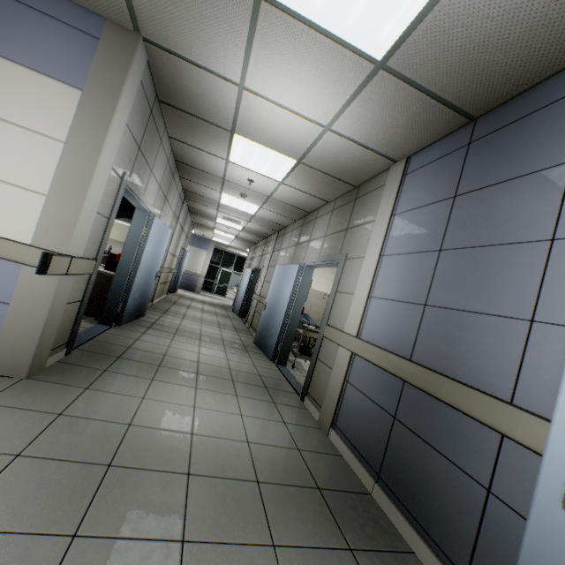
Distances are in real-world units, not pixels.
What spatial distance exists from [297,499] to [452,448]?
111 centimetres

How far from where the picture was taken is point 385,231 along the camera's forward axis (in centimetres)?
324

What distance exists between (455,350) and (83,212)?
329cm

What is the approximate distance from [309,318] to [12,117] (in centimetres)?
738

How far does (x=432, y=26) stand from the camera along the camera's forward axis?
5.98ft

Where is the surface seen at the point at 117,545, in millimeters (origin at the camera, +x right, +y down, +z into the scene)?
(-779, 1243, 1337)

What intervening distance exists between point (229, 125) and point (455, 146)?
267 centimetres

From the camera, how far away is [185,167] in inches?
227

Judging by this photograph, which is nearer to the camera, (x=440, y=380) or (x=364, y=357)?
(x=440, y=380)

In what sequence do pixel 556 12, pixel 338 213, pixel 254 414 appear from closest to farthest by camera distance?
pixel 556 12 → pixel 254 414 → pixel 338 213

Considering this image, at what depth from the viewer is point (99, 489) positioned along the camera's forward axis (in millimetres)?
1605

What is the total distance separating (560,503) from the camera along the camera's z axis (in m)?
1.13

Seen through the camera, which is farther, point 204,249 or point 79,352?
point 204,249

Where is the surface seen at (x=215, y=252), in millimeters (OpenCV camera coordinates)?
(-4796, -2192, 20328)

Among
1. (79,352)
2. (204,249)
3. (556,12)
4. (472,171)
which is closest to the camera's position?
(556,12)

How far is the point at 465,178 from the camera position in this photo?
238 cm

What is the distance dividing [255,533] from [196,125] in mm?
4469

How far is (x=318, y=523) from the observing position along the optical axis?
1841 mm

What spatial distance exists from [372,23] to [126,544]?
11.0ft

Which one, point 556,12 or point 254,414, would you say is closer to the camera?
point 556,12

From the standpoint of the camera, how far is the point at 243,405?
327 centimetres

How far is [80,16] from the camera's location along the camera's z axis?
2.53 m

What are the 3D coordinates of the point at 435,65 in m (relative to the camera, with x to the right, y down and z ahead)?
(1.13, -1.59, 2.08)
